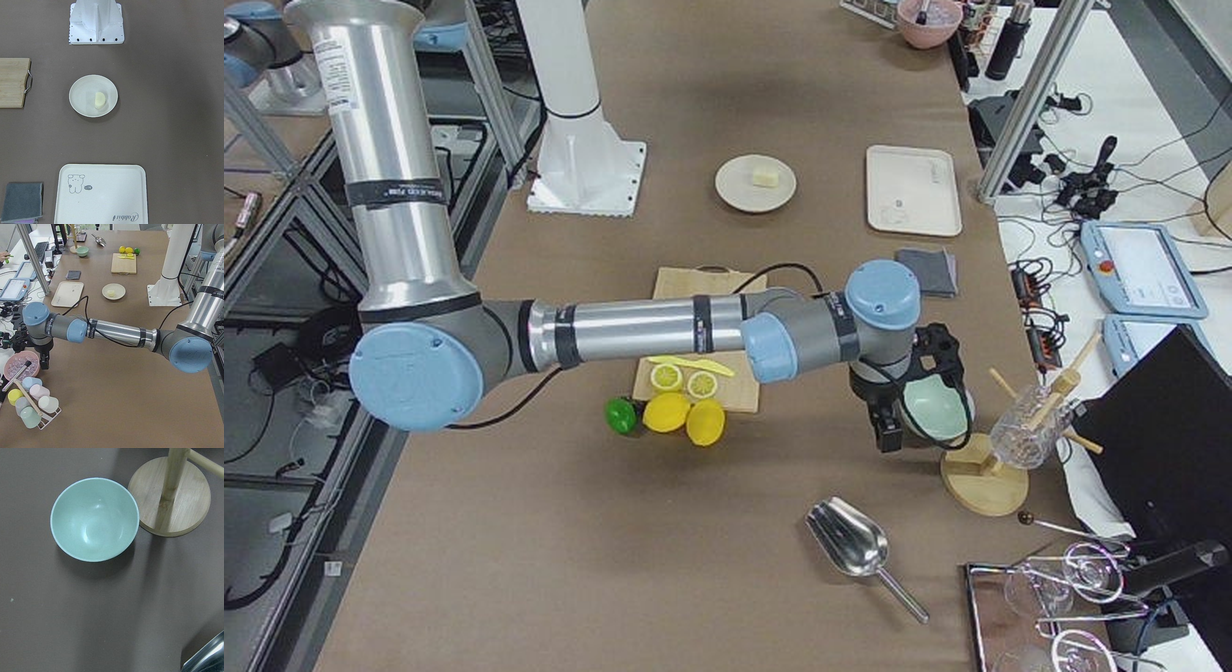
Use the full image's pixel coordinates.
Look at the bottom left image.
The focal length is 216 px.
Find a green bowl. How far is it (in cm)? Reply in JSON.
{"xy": [93, 518], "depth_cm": 37.7}
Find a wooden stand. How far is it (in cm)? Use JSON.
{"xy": [175, 499], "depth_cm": 38.4}
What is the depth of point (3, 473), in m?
0.403
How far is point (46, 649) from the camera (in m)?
0.348
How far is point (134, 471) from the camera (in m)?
0.406
